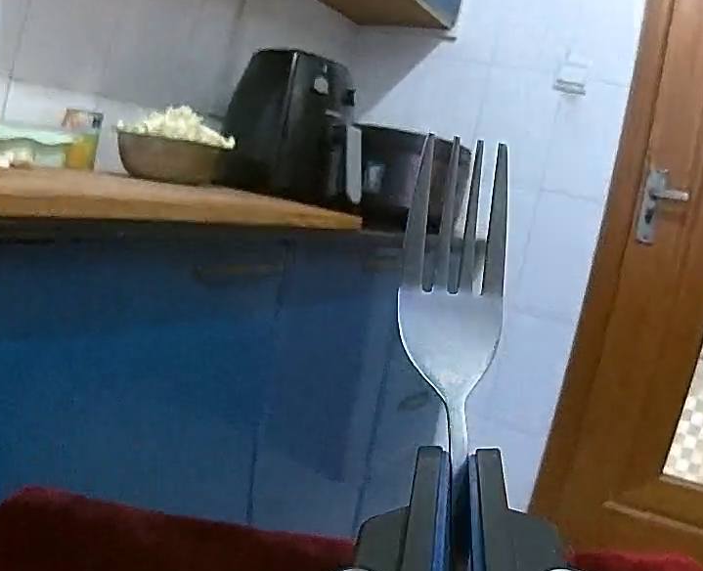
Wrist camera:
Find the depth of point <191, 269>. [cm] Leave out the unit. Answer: 67.6
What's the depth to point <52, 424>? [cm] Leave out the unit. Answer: 54.5
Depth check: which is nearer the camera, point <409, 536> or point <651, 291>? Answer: point <409, 536>
